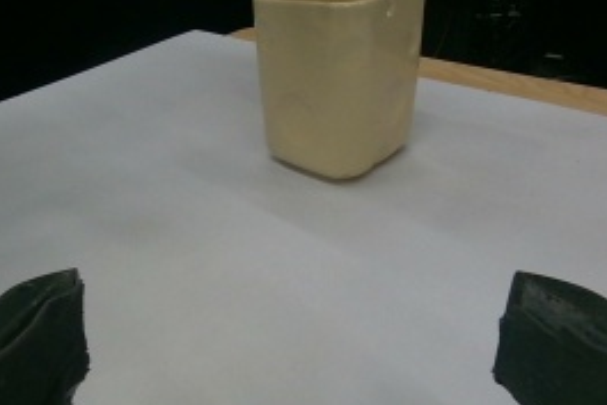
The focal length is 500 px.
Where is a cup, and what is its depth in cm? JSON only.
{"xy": [335, 40], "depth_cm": 26.3}
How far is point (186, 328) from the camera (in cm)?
24.4
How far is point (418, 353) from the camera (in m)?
0.215
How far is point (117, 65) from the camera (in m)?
0.573
